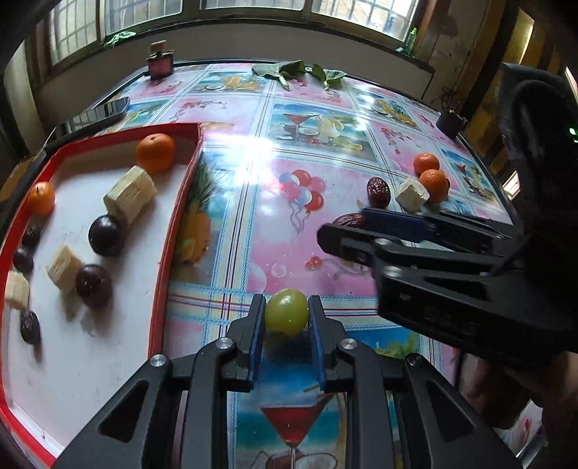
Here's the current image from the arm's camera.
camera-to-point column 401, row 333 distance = 12.9 cm.
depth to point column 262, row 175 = 18.2 cm.
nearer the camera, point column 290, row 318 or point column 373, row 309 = Point column 290, row 318.
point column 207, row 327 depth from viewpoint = 11.6 cm.
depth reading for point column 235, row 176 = 17.8 cm.
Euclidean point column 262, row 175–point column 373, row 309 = 13.6 cm.
